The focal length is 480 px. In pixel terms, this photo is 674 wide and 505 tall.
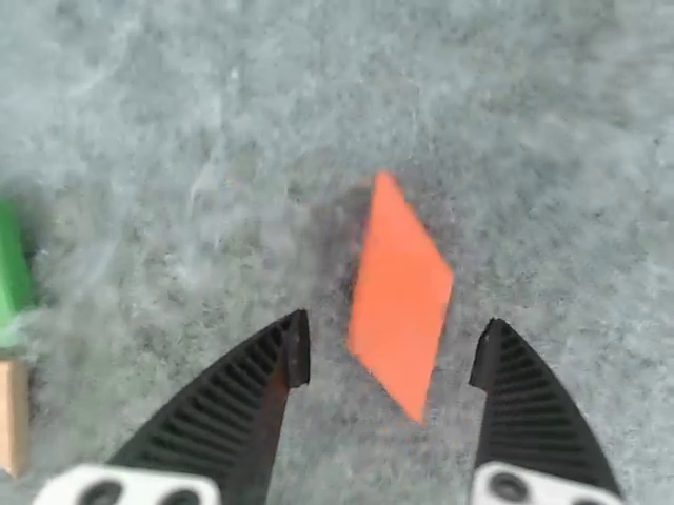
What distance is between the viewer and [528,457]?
0.082 meters

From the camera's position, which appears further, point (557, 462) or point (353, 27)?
point (353, 27)

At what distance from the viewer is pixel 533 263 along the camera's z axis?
14.8cm

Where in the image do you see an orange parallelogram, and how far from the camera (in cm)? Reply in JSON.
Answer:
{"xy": [399, 289], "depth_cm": 12.7}

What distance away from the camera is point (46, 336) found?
133 mm

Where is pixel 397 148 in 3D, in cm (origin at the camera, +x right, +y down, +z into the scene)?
(1.8, -2.7, 13.4)

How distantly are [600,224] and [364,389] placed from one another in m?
0.089

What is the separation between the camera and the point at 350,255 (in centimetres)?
13.9

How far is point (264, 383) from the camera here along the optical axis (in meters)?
0.103

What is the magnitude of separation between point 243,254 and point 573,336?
109mm

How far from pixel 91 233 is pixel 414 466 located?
4.85 inches

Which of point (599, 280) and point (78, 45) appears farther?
point (599, 280)

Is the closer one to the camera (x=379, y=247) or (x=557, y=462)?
(x=557, y=462)

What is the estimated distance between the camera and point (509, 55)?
0.132 metres

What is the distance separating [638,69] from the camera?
0.456 feet

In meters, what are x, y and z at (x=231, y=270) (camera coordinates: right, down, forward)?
(-0.029, 0.007, 0.136)

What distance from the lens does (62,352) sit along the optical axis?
0.443 feet

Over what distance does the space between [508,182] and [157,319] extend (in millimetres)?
109
